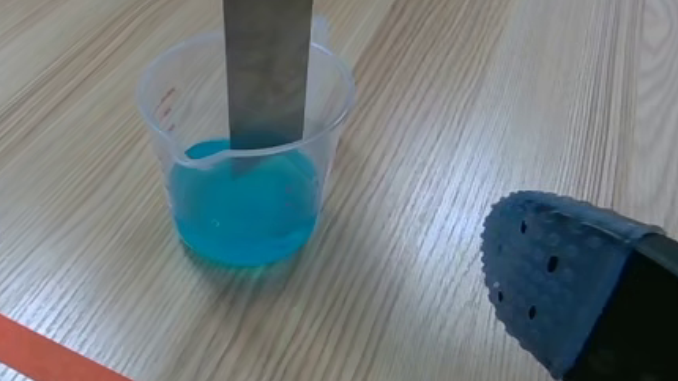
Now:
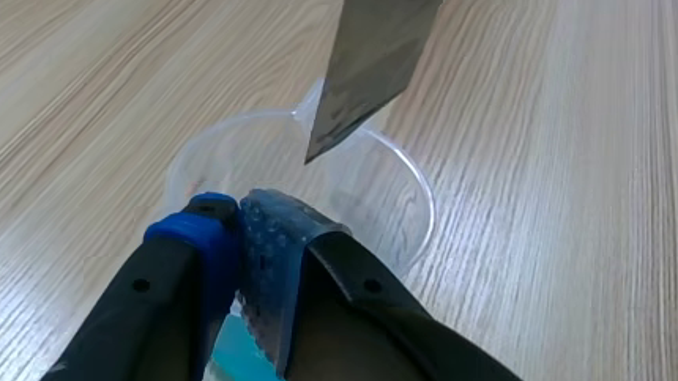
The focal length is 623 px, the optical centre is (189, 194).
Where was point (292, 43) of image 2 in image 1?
hidden
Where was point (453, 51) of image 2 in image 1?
[423, 6]
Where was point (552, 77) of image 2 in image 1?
[512, 26]
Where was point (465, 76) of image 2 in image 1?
[432, 26]
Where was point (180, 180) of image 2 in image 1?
[153, 84]
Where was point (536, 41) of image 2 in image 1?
out of view
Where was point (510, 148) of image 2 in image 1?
[464, 83]
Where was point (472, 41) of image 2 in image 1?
out of view
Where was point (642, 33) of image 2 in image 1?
out of view
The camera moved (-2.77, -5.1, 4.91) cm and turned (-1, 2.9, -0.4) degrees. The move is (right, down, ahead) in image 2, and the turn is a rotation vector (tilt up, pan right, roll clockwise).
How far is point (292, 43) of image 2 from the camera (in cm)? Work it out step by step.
In image 1: hidden, so can't triangulate
Estimated depth ≈ 44.5 cm
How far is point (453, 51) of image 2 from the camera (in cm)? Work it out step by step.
In image 1: (423, 6)
Lens distortion: small
Corrected for the turn = (423, 6) rotated by (1, -2.9, 0.4) degrees = (390, -1)
Parallax in x = 390 - 453 = -63 px
Pixels from centre = 390 - 189 = 201 px
Depth = (focal length · move right - pixels from centre · move ahead) / parallax = (623 · (-2.77) - 201 · 4.91) / (-63) = (-1725.71 - 986.91) / (-63) = -2712.62 / (-63) = 43.1 cm
